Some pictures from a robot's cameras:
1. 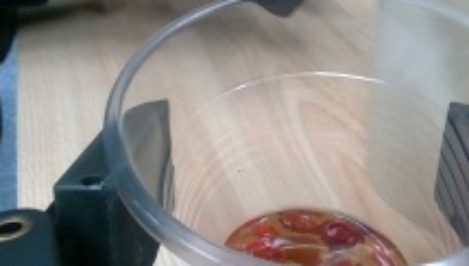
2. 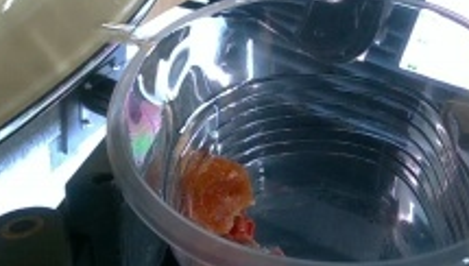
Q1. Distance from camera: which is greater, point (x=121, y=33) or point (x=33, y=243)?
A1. Point (x=121, y=33)

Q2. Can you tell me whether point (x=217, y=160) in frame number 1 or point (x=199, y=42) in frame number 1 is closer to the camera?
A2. Point (x=199, y=42) in frame number 1

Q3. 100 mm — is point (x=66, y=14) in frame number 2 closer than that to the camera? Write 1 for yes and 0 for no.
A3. 0

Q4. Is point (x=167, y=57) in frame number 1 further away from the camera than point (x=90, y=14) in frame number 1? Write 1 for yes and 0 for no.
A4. 0

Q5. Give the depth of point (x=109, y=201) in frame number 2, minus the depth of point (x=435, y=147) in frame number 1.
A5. -40 mm

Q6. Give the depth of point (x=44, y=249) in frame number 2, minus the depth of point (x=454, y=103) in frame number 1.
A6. -34 mm

